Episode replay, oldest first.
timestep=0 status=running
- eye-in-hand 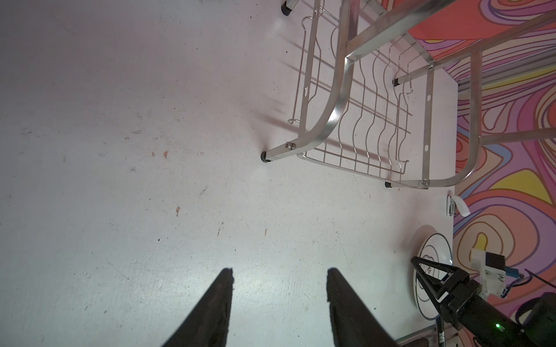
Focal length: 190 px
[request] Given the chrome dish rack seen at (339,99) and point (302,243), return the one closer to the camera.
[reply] The chrome dish rack seen at (339,99).
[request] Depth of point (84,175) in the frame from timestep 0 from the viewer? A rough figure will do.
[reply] 193 mm.
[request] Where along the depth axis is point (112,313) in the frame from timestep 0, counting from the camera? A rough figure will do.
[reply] 201 mm.
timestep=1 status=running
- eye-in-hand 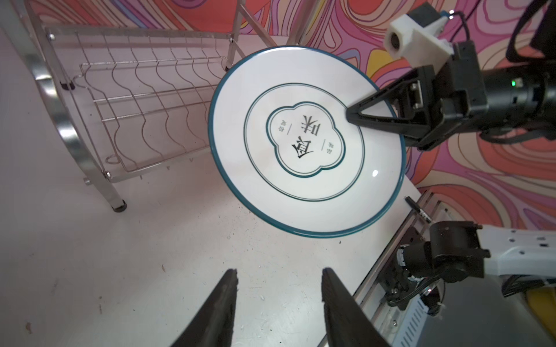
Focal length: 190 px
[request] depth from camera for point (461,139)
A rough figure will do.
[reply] 538 mm.
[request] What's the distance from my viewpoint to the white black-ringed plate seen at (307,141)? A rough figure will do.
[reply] 204 mm.
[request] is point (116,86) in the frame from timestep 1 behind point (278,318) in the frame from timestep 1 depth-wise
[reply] Yes.
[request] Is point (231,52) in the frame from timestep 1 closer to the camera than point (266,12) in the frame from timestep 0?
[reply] No.
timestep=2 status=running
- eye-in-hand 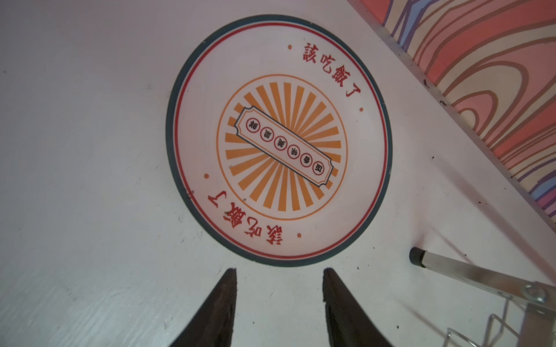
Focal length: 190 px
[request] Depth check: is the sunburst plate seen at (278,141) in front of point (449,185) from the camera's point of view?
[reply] Yes.
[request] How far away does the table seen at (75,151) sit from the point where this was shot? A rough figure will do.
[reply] 125 mm.
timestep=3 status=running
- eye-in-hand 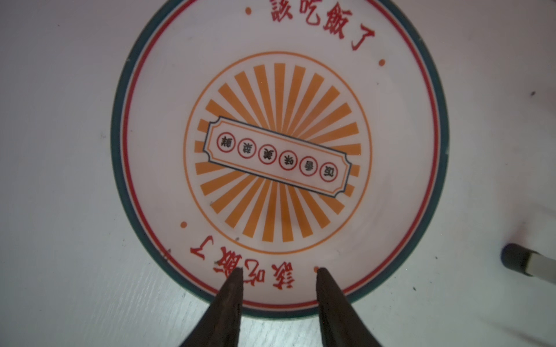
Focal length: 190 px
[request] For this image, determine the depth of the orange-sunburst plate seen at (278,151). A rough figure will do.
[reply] 118 mm.
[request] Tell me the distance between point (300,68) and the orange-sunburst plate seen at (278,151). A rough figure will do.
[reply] 48 mm.
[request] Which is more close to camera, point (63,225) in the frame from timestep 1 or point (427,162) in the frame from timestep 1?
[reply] Point (63,225) in the frame from timestep 1.
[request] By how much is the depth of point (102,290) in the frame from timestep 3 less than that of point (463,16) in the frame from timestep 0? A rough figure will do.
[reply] 360 mm.
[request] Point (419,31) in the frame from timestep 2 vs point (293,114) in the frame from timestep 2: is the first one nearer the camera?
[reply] No.
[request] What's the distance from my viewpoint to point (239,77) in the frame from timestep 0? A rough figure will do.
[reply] 274 mm.
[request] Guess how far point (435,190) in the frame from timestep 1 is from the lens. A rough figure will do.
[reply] 626 mm.
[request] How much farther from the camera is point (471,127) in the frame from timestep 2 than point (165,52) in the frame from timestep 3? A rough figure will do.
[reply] 156 mm.
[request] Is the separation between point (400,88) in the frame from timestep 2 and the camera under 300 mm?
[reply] Yes.
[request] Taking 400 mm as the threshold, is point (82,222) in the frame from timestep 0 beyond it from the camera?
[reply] No.
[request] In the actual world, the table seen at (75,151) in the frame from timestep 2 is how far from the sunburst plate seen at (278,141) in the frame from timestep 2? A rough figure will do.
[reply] 135 mm.
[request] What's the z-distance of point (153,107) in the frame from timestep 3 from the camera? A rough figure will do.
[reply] 111 mm.
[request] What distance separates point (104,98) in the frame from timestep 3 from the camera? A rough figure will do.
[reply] 120 mm.
